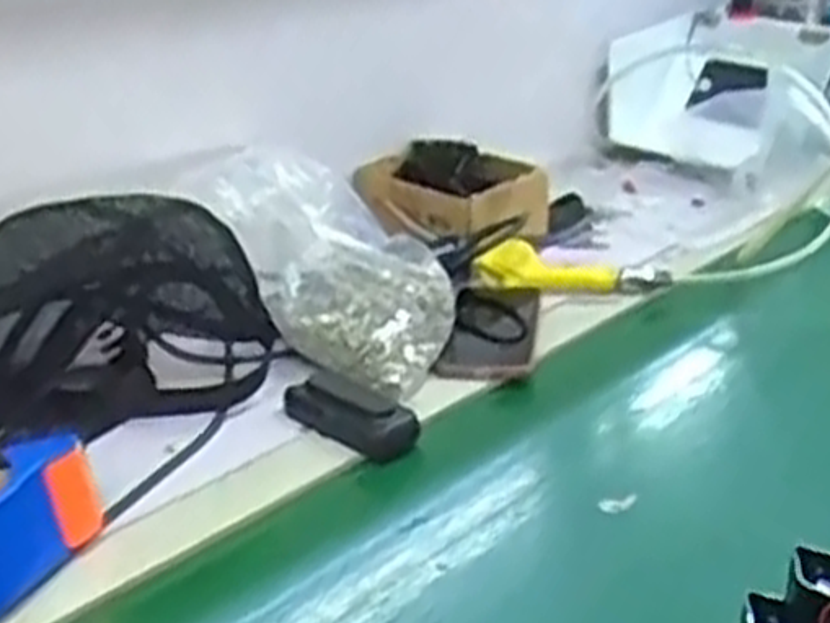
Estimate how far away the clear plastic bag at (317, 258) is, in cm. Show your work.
Edges: (185, 172), (428, 372)
Real span ~ 25.4 cm
Apparent span = sqrt((428 - 185)**2 + (372 - 172)**2) = 315 px
Focal length ~ 1250 px
Depth = focal length * real span / apparent span = 1250 * 25.4 / 315 = 100.8 cm
